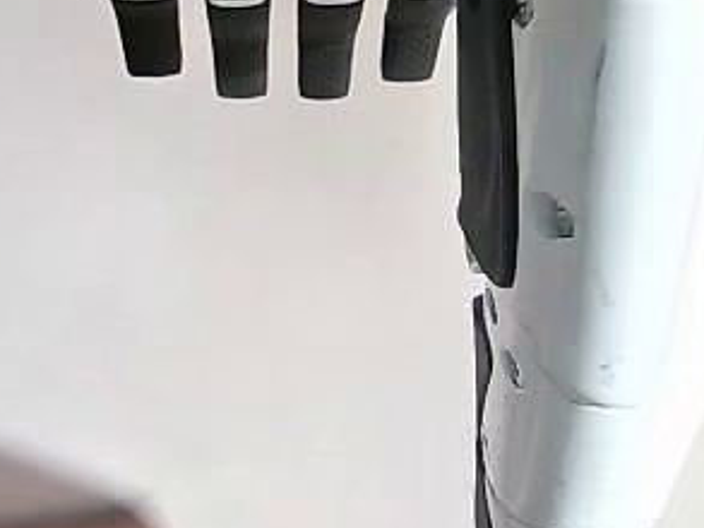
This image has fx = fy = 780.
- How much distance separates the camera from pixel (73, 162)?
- 0.474 metres
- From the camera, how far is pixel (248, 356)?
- 0.577 metres
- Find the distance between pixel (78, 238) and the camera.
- 0.475 metres
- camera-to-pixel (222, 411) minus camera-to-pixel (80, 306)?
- 0.083 metres
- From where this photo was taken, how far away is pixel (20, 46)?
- 0.447 metres
